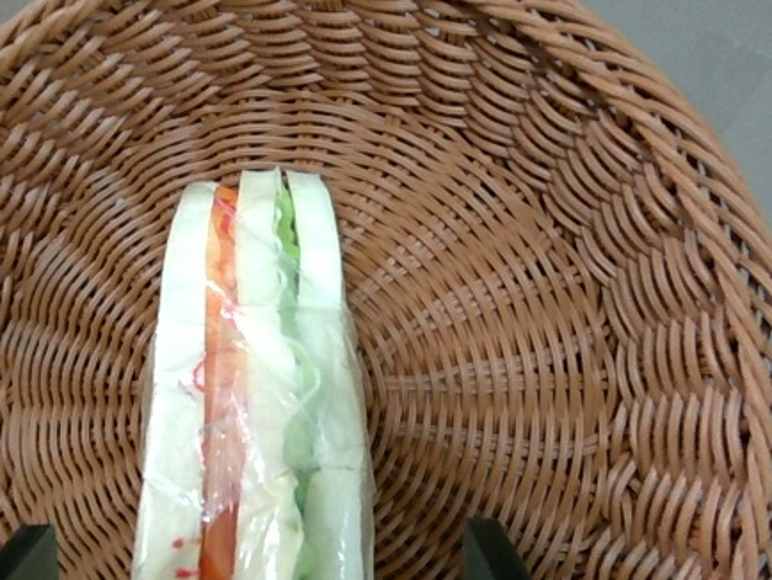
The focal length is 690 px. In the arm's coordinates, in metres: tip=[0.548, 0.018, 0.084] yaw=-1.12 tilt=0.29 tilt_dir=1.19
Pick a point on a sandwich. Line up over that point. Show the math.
Sandwich: at (249, 463)
Where the gripper would land: (256, 499)
Gap right in the image ≈ 0.003 m
Gap up in the image ≈ 0.012 m
Image right, in the arm's axes = (cos(yaw), sin(yaw)) = (cos(-1.12), sin(-1.12)) = (0.436, -0.900)
Image up, in the arm's axes = (-sin(yaw), cos(yaw)) = (0.900, 0.436)
Move = gap right × image right + gap up × image up = 0.003 × (0.436, -0.900) + 0.012 × (0.900, 0.436) = (0.012, 0.003) m
Goal = tip + move = (0.548, 0.018) + (0.012, 0.003) = (0.560, 0.021) m
Length of the move = √(0.012² + 0.003²) = 0.012 m
Lined up before moving (within 0.02 m)? 0.012 < 0.02, so yes
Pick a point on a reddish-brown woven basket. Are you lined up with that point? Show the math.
Reddish-brown woven basket: at (587, 287)
Where the gripper would land: (256, 499)
Gap right in the image ≈ 0.089 m
Gap up in the image ≈ 0.051 m
Image right, in the arm's axes = (cos(yaw), sin(yaw)) = (cos(-1.12), sin(-1.12)) = (0.436, -0.900)
Image up, in the arm's axes = (-sin(yaw), cos(yaw)) = (0.900, 0.436)
Move = gap right × image right + gap up × image up = 0.089 × (0.436, -0.900) + 0.051 × (0.900, 0.436) = (0.085, -0.058) m
Goal = tip + move = (0.548, 0.018) + (0.085, -0.058) = (0.633, -0.040) m
Length of the move = √(0.085² + (-0.058)²) = 0.103 m
Lined up (within 0.02 m)? 0.103 ≥ 0.02, so no
